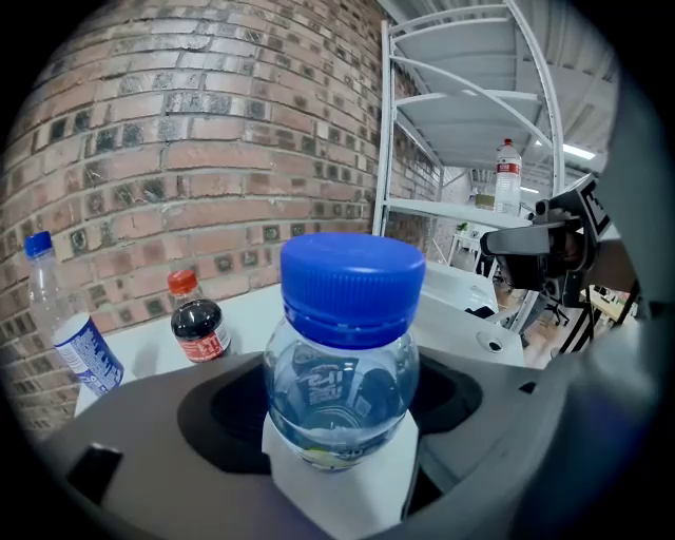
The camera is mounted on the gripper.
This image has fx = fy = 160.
Find the distance between the surface at (477, 306) and the camera. [centimetres] Just the number.
=> 62.6
As seen in the photo, which lies farther from the camera: the surface at (228, 286) or the surface at (195, 226)?
=> surface at (228, 286)
How far off is the surface at (340, 200) from whoever took this picture, in centimetres? Just the number.
=> 51.8
Tell me how far into the scene the surface at (231, 258) sits, measured from the camera. [centimetres] Just the number.
=> 33.9
